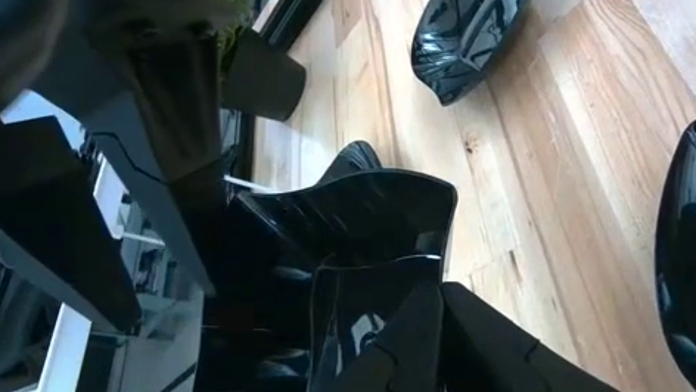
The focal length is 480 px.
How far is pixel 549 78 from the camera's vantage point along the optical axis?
0.724ft

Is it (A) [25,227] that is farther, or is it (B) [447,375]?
(A) [25,227]

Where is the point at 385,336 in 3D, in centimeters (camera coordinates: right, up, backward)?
(0.6, -2.3, -7.6)

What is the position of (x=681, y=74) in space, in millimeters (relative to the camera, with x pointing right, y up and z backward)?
(123, 45, -166)

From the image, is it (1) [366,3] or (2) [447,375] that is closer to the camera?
(2) [447,375]

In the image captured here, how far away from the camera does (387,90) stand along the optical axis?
35.1 centimetres

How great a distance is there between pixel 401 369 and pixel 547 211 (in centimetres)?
15.7

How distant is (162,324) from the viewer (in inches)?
138.58

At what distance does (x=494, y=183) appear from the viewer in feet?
0.76

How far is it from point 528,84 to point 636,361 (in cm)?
13.8

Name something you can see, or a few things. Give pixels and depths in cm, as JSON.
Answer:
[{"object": "mini plate", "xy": [364, 273], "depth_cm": 15.3}]

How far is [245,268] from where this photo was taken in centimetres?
16.8

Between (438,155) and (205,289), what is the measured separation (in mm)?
161

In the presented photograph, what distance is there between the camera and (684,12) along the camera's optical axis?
0.565 feet

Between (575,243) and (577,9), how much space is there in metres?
0.11

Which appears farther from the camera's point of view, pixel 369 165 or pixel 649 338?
pixel 369 165

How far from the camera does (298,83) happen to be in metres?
0.49

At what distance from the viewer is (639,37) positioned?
0.19 metres
